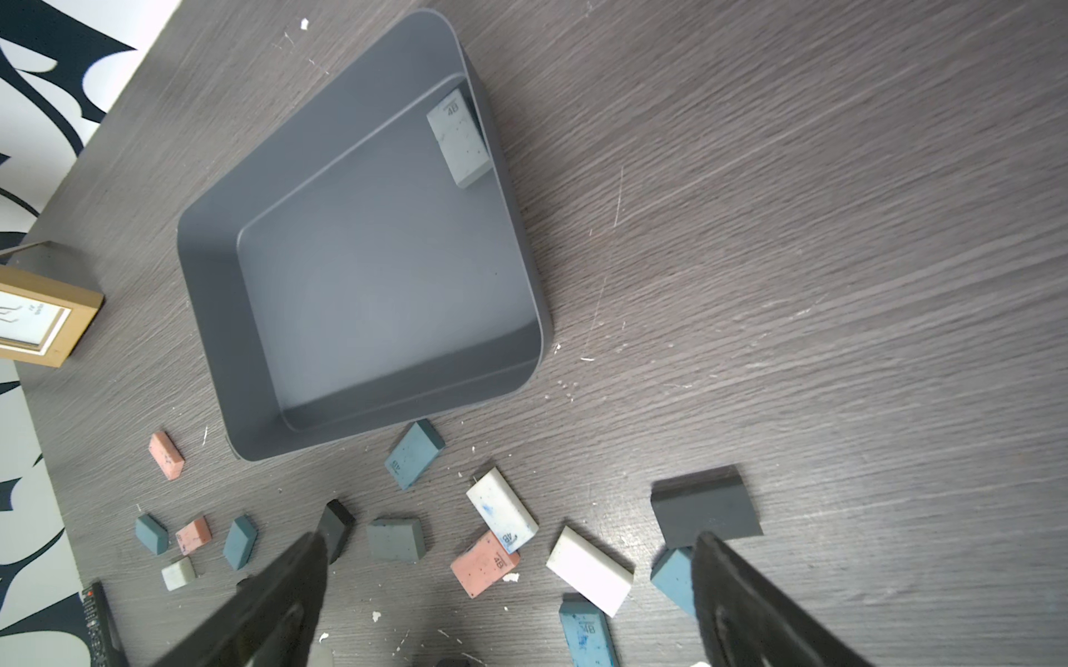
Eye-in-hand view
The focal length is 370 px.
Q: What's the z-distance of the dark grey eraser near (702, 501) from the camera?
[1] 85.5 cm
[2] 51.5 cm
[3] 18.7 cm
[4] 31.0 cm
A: 3
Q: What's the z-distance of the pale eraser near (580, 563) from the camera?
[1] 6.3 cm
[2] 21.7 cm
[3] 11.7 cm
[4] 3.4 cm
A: 2
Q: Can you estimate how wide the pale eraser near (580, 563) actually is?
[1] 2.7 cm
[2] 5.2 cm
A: 1
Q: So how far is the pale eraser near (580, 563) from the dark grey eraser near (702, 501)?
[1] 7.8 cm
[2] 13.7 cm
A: 1
